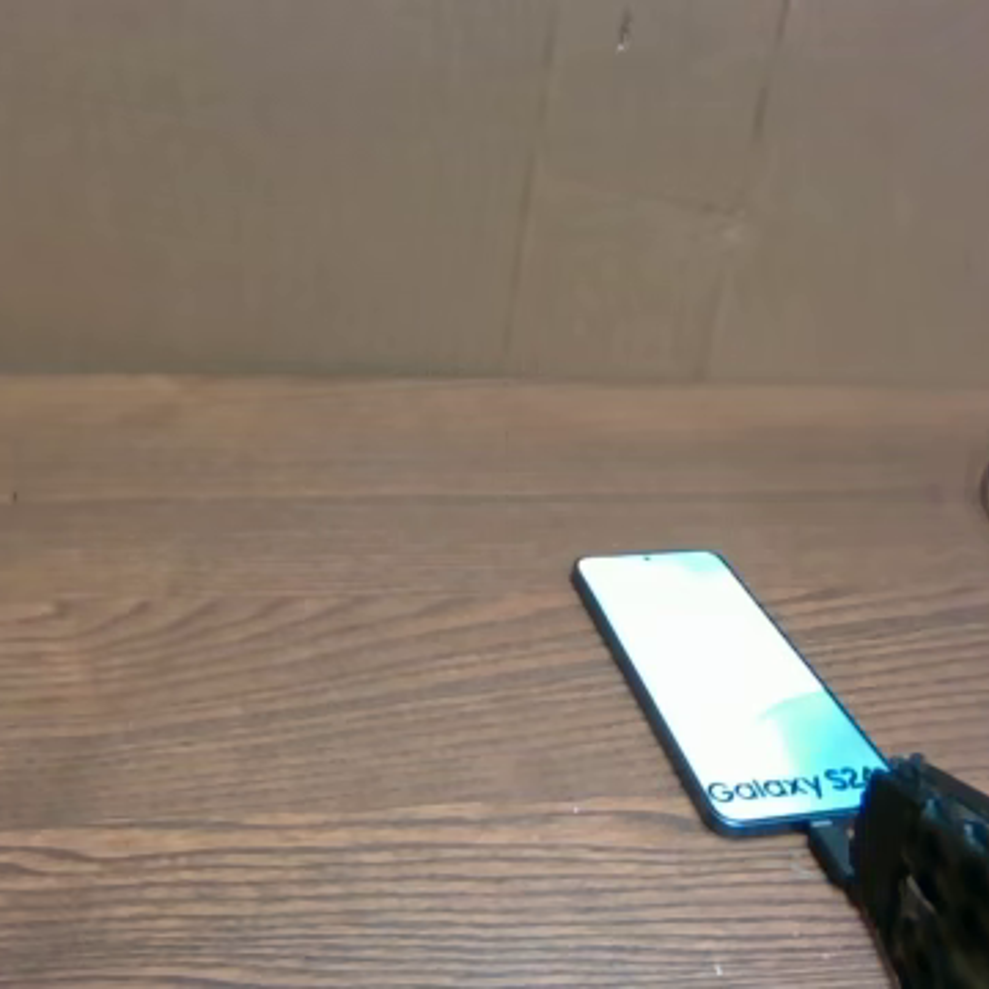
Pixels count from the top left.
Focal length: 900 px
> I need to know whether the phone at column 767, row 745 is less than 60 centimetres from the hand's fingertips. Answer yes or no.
Yes
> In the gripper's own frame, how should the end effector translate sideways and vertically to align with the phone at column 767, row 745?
Right by 13.6 centimetres and down by 15.1 centimetres
